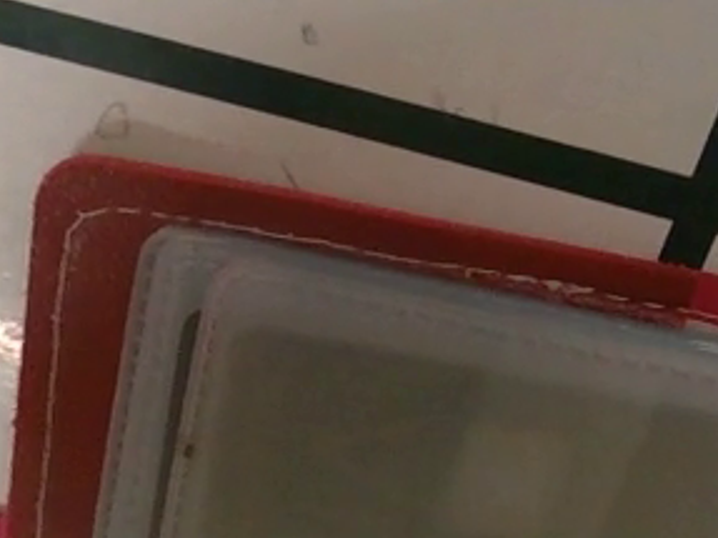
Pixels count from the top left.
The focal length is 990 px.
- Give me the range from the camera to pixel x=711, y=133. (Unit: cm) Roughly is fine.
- 9 cm
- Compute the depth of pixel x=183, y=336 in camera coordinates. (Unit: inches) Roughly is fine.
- 3 in
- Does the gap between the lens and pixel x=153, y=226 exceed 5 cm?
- yes
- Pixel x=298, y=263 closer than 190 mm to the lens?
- yes
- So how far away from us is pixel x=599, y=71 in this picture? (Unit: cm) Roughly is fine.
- 9 cm
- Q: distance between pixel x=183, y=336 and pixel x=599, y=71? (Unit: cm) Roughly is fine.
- 4 cm
